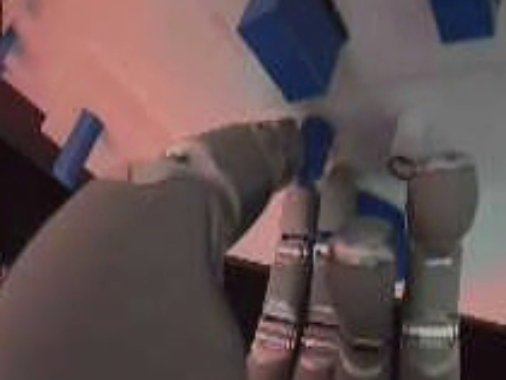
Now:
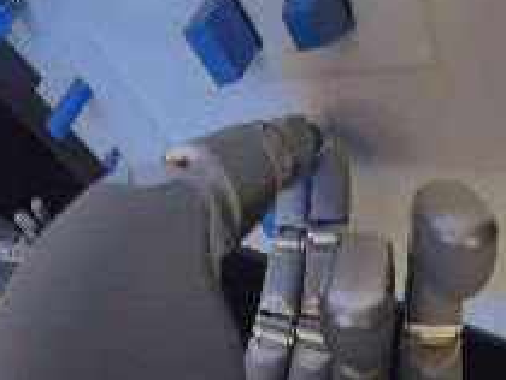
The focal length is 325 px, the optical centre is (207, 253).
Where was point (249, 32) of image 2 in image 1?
[331, 16]
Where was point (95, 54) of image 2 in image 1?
[104, 78]
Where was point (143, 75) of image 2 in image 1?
[167, 96]
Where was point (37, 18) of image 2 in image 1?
[29, 44]
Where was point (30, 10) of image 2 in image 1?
[20, 37]
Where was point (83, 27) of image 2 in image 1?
[86, 48]
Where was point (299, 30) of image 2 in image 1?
[454, 10]
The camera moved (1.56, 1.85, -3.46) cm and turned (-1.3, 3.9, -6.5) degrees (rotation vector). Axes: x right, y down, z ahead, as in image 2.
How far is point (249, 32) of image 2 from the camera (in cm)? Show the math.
Match in image 1: (331, 16)
Lens distortion: too large to triangulate
Estimated depth: about 10.3 cm
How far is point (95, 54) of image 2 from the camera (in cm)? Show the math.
Match in image 1: (104, 78)
Lens distortion: too large to triangulate
Estimated depth: about 18.6 cm
